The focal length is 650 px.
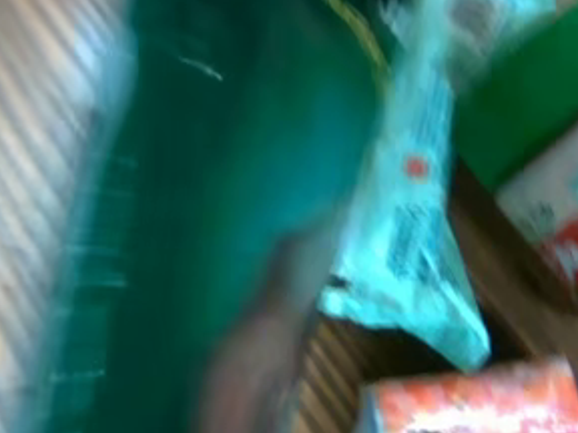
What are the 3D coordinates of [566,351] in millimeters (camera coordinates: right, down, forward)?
(82, 41, 207)

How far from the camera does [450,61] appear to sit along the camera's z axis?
0.19m

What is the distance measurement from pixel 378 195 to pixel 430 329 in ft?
0.13

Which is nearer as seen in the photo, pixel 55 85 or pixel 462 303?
pixel 462 303

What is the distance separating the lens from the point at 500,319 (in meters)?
0.21

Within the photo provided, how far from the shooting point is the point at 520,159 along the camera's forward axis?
171 millimetres

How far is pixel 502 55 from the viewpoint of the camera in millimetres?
171

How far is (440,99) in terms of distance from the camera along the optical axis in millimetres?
181

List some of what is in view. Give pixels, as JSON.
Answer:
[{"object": "blurred bag", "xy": [161, 265]}]

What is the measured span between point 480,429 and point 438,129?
0.08 meters

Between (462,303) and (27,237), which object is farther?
(27,237)

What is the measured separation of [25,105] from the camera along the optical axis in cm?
23.3

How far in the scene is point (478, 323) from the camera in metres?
0.18

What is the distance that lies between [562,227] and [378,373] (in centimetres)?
7.0

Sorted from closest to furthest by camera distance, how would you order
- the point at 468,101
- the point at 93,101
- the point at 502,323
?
1. the point at 468,101
2. the point at 502,323
3. the point at 93,101

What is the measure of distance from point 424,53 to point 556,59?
35mm

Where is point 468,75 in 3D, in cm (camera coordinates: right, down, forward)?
(4.8, -3.9, 18.8)

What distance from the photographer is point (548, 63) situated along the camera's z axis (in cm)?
16.3
